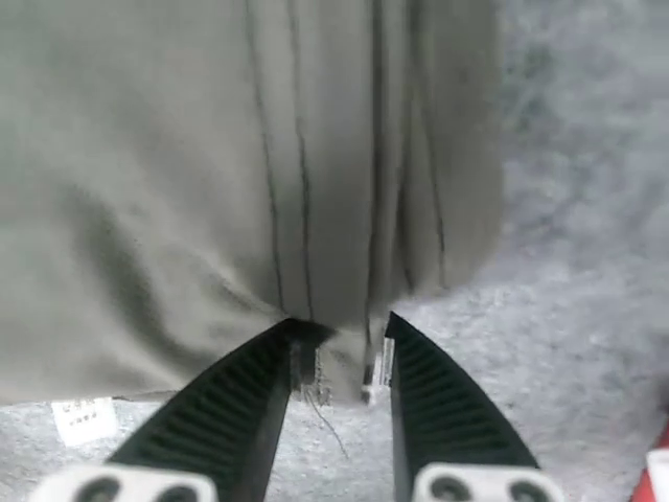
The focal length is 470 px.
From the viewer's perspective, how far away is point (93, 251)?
0.376 ft

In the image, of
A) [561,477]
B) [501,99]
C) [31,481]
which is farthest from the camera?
[31,481]

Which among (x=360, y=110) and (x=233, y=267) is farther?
(x=233, y=267)

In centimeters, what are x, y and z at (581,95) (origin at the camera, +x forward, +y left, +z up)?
(9.1, -4.6, 3.0)

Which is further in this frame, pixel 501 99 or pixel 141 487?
pixel 501 99

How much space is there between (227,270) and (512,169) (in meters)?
0.071

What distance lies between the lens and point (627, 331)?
0.130 metres

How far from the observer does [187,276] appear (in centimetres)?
12.1

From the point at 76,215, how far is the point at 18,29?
0.040 meters

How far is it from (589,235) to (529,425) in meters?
0.081

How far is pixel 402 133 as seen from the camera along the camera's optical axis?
9.4 centimetres

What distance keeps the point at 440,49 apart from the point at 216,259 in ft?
0.227

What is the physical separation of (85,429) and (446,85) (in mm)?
183

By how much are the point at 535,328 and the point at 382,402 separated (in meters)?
0.054

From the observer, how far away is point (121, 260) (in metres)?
0.118

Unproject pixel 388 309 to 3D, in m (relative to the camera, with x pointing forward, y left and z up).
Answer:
(0.123, -0.011, -0.015)

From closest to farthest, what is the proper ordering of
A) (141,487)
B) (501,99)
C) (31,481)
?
(141,487), (501,99), (31,481)

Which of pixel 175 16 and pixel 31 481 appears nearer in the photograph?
pixel 175 16

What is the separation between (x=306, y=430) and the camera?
0.171 metres

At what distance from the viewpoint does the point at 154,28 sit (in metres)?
0.084

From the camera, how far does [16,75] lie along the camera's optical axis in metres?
0.090

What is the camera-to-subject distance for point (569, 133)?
0.314 ft

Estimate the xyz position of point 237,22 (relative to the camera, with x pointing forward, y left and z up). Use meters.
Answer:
(0.083, 0.019, 0.040)
